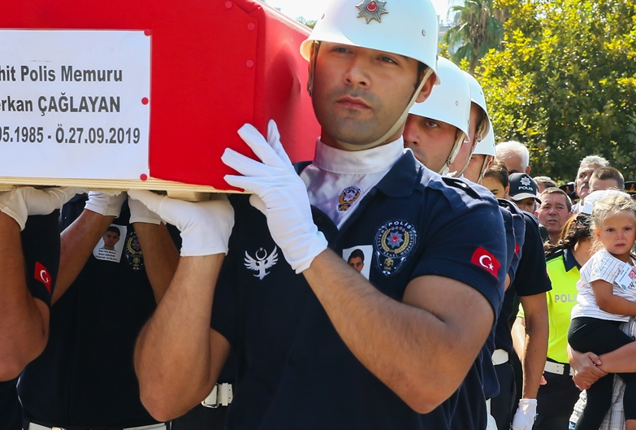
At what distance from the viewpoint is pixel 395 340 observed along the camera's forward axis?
203cm

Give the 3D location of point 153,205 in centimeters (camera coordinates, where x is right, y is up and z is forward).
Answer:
(-45, 3, 236)

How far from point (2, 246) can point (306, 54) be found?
1081 mm

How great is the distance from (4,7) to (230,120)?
0.62 m

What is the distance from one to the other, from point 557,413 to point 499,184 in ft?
5.47

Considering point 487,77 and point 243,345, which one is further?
point 487,77

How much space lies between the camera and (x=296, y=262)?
209 cm

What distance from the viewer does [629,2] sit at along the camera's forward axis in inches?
731

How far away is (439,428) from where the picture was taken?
2327mm

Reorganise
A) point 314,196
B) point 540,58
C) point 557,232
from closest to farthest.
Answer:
point 314,196 < point 557,232 < point 540,58

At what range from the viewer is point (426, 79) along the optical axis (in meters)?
2.52

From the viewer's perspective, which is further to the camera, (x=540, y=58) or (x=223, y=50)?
(x=540, y=58)

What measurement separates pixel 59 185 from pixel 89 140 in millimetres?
181

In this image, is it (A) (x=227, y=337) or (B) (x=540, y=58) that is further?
(B) (x=540, y=58)

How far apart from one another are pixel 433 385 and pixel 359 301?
27 centimetres

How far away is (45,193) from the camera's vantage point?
8.66 ft

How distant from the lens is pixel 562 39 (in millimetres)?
17955

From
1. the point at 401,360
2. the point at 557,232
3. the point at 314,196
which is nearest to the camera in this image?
the point at 401,360

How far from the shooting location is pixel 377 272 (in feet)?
7.35

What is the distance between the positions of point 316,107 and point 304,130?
0.62 ft

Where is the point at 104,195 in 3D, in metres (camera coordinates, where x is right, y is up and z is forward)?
(-0.78, 0.07, 3.13)

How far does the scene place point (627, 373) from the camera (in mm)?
5243

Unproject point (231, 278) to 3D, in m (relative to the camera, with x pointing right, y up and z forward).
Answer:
(-0.24, -0.17, 2.37)
